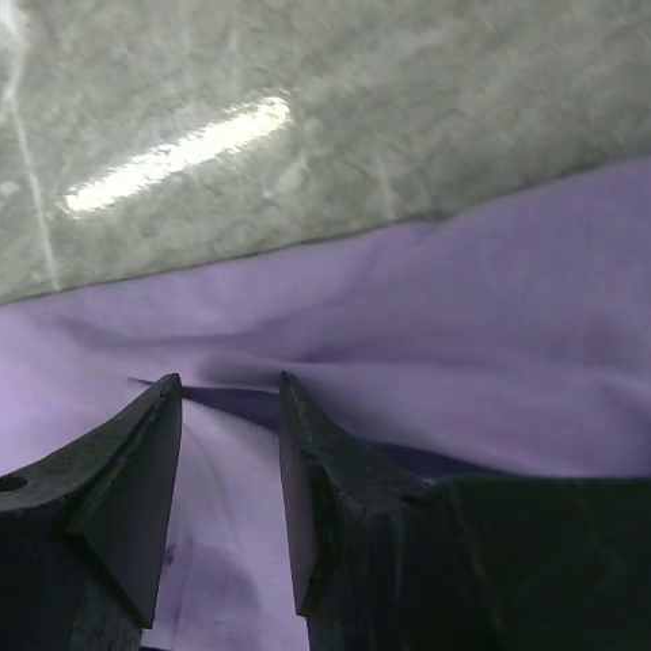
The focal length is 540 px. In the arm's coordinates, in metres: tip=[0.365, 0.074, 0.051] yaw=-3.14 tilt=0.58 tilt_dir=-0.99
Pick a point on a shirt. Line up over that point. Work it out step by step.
Shirt: pixel (480, 312)
Where the gripper would land: (258, 350)
Gap right in the picture: about 0.063 m
Gap up in the picture: about 0.023 m
Picture right, in the arm's axes = (cos(yaw), sin(yaw)) = (cos(-3.14), sin(-3.14)) = (-1.000, -0.002)
Picture up, in the arm's axes = (-sin(yaw), cos(yaw)) = (0.002, -1.000)
Move = gap right * picture right + gap up * picture up = 0.063 * (-1.000, -0.002) + 0.023 * (0.002, -1.000) = (-0.063, -0.023) m
Goal = tip + move = (0.365, 0.074) + (-0.063, -0.023) = (0.302, 0.051) m
Length of the move = sqrt((-0.063)^2 + (-0.023)^2) = 0.067 m
Already lined up (within 0.02 m)? 0.067 >= 0.02, so no
